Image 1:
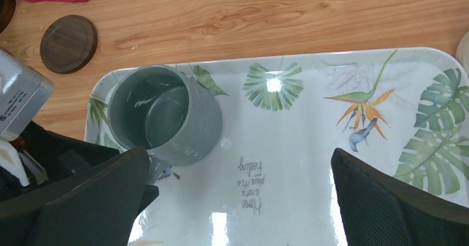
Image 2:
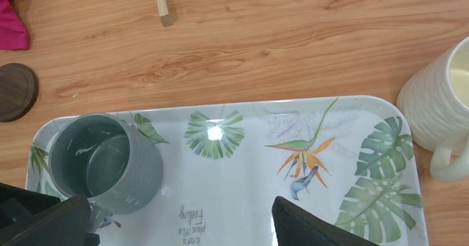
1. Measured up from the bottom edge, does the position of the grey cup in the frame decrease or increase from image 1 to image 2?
decrease
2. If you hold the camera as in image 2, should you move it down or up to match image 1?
down
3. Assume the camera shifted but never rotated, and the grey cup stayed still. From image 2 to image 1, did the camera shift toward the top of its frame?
no
